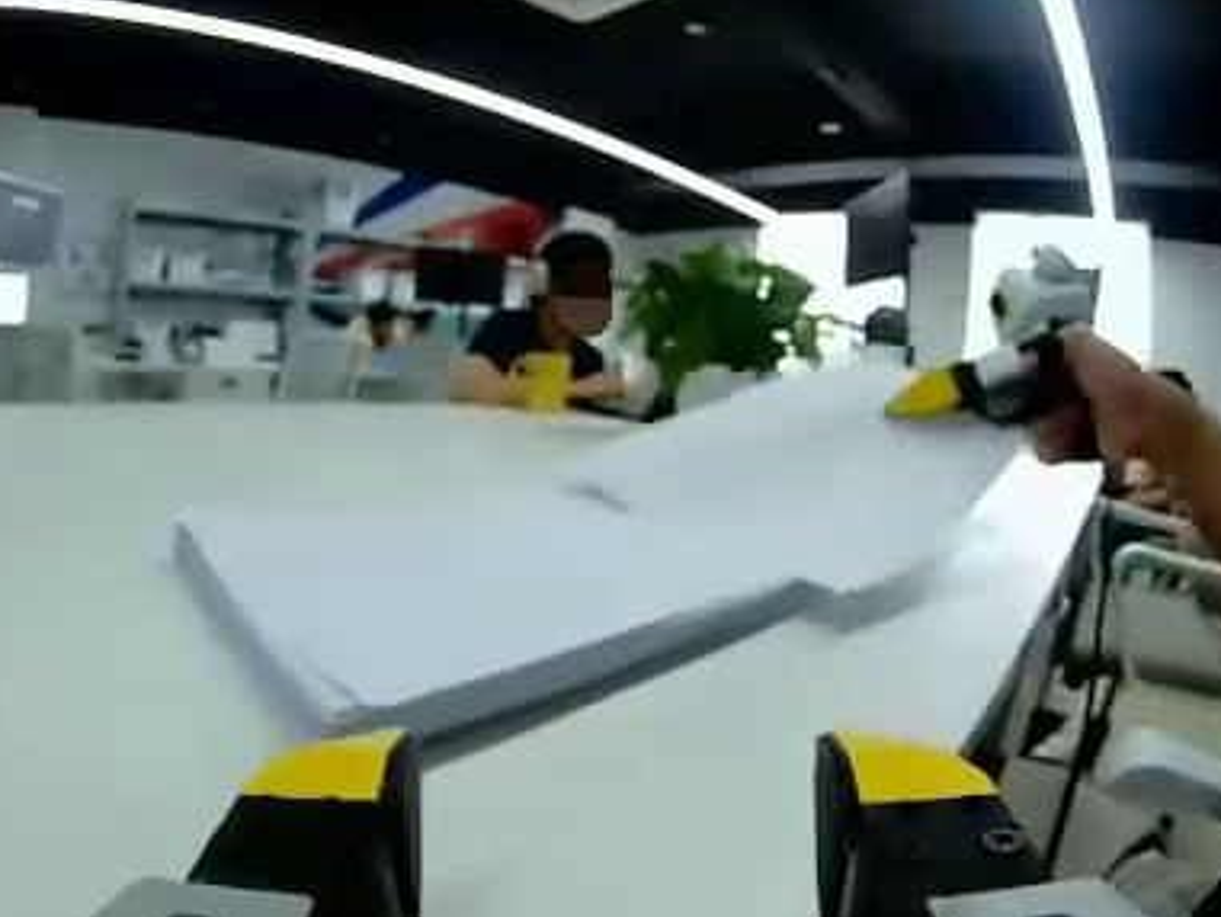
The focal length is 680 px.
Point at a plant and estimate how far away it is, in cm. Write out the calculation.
Position in the image: (716, 306)
Opposite edges: (644, 333), (811, 291)
Apparent size = sqrt((811 - 644)^2 + (333 - 291)^2) = 172 px
True size: about 25.4 cm
Depth = focal length * true size / apparent size = 680 * 25.4 / 172 = 100.4 cm
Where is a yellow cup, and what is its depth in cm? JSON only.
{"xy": [546, 370], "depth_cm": 136.3}
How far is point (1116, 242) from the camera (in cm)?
414.4
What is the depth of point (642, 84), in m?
4.048
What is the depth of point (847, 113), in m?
4.134
